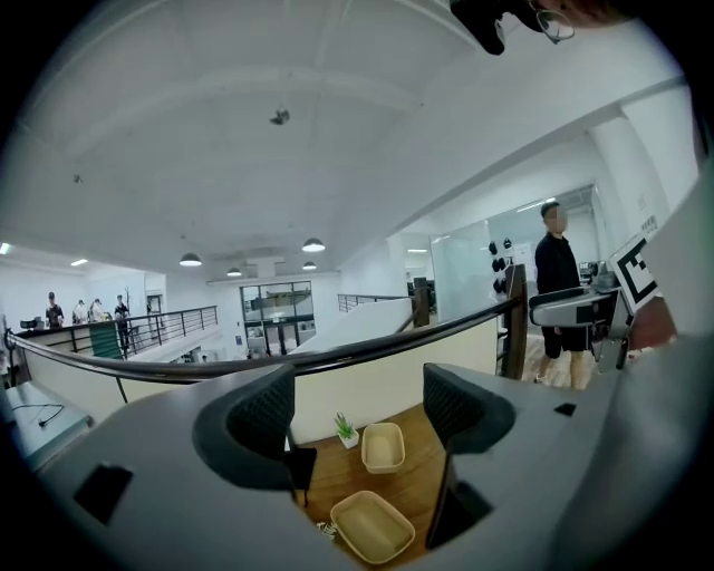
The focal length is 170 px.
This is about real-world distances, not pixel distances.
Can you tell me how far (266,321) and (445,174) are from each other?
21.403 feet

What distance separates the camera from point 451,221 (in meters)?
3.60

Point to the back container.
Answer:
[384, 446]

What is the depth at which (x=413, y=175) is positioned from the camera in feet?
6.51

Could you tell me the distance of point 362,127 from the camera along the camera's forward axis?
190.0 centimetres

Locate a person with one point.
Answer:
(556,258)

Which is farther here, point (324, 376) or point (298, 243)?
point (298, 243)

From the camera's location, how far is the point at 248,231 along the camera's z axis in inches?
159.42

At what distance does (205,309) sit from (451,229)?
26.106 feet

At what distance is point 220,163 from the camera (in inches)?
73.07

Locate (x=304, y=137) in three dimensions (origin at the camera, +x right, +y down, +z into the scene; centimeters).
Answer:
(-80.7, -210.7, 191.0)

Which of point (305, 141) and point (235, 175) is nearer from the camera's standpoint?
point (305, 141)

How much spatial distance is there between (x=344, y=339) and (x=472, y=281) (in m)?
3.07

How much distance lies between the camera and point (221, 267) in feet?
16.49

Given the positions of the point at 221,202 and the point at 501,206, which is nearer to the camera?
the point at 501,206

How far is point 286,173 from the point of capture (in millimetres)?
2558

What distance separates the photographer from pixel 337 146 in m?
2.20

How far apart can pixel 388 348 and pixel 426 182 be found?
6.647ft

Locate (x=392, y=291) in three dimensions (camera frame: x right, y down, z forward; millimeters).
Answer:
(681, 168, 3535)
